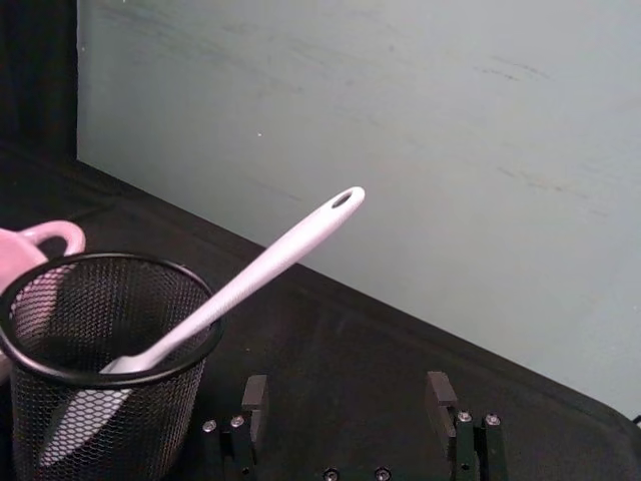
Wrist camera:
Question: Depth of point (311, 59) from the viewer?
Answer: Around 66.1 cm

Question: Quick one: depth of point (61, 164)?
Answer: Around 46.5 cm

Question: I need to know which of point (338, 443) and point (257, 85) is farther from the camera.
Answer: Point (257, 85)

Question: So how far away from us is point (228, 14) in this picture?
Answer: Around 67.6 cm

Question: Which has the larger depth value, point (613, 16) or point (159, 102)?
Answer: Point (159, 102)

